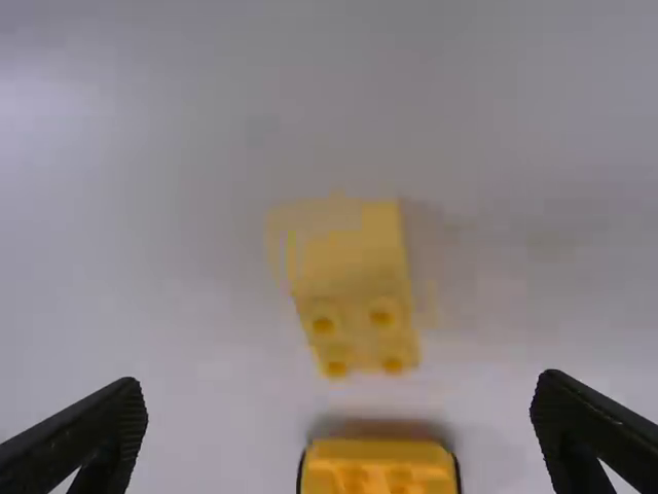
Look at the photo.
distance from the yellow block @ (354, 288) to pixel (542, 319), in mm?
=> That's roughly 66 mm.
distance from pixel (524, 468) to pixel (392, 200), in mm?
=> That's roughly 129 mm.
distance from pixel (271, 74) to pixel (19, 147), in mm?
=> That's roughly 85 mm.
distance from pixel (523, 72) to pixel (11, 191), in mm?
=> That's roughly 159 mm.
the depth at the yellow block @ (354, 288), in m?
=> I'd say 0.106 m.
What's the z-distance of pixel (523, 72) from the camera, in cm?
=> I'd estimate 9.6 cm.
